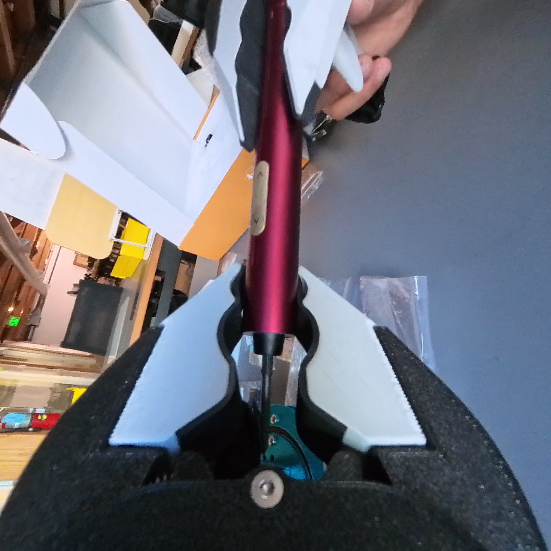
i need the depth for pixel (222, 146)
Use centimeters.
roughly 58.9 centimeters
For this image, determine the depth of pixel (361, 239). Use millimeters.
roughly 306 millimeters
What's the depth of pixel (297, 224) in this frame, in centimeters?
roughly 12.2 centimeters
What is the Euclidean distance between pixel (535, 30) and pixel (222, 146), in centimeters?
roughly 46.7 centimeters
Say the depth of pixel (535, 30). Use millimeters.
roughly 227 millimeters
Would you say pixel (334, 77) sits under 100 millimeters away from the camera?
no
